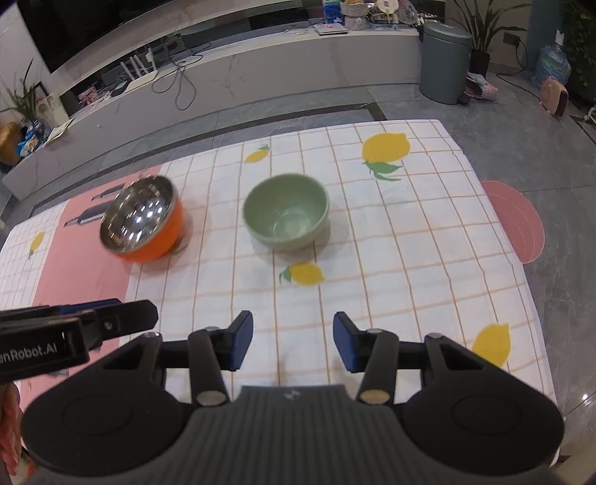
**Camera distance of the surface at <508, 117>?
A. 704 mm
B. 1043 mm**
B

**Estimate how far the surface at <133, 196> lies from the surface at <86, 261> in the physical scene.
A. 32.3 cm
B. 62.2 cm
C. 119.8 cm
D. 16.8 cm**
D

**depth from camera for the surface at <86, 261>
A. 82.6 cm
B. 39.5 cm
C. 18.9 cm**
B

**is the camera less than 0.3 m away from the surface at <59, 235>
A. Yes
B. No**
B

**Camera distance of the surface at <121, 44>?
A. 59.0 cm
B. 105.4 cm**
B

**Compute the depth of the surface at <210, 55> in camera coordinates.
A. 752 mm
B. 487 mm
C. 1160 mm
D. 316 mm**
C

